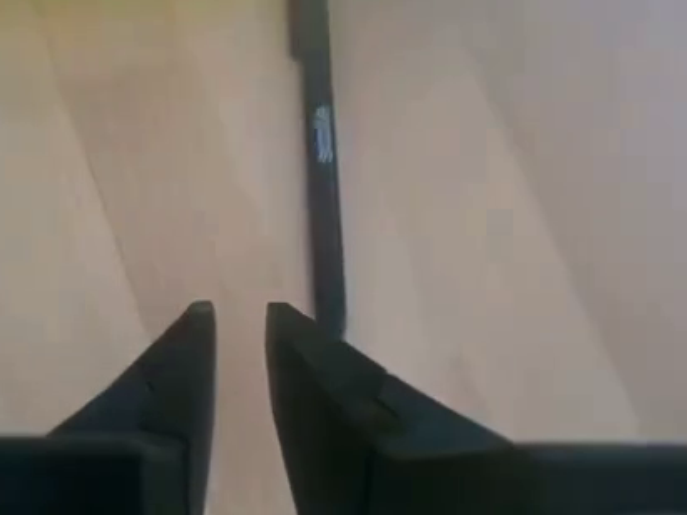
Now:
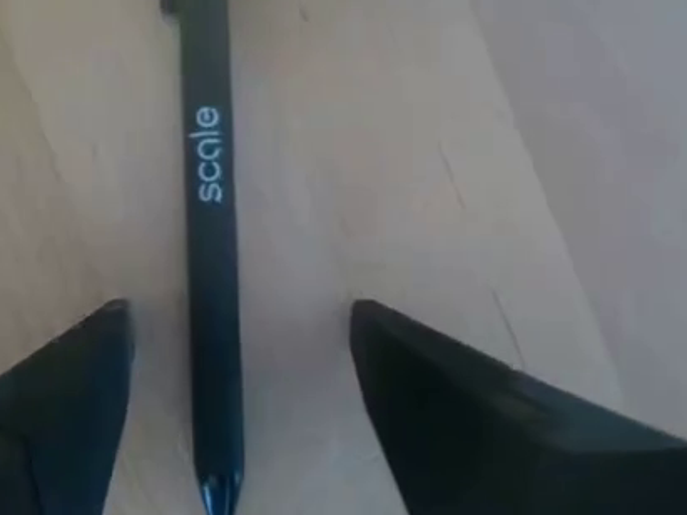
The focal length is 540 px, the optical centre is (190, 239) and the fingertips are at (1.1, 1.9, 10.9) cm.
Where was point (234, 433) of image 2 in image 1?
[346, 304]
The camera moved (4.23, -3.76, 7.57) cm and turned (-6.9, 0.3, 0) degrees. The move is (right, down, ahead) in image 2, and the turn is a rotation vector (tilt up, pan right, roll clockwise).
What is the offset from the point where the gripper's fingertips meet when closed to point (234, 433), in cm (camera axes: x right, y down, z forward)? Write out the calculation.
Same point in image 1: (346, 304)
Lens distortion: small
Corrected for the turn = (346, 304) rotated by (6.9, -0.3, 0) degrees = (342, 239)
Disparity in y = 239 - 433 = -194 px
Pixels from centre = 239 - 239 = 0 px
Depth = (focal length * move down - pixels from centre * move ahead) / disparity = (540 * (-3.76) - 0 * 7.57) / (-194) = (-2030.4 - 0) / (-194) = -2030.4 / (-194) = 10.5 cm
Right of the camera = (x - centre x) * depth / focal length = (234 - 190) * 10.5 / 540 = 0.9 cm
Down from the camera = (y - centre y) * depth / focal length = (433 - 239) * 10.5 / 540 = 3.8 cm
Offset = (right, down, depth) - fingertips = (0.9, 3.8, 10.5) - (1.1, 1.9, 10.9) = (-0.2, 1.9, -0.4) cm
Between the fingers? maybe
